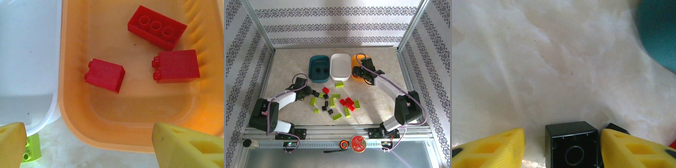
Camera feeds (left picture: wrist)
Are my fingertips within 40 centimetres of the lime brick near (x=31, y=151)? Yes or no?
Yes.

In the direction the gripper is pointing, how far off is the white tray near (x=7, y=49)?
8.1 inches.

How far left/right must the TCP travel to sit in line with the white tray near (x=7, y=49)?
5.5 inches to the left.

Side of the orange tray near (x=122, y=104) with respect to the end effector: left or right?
Right.

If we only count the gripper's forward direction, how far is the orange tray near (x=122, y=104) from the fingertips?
4.2 inches.

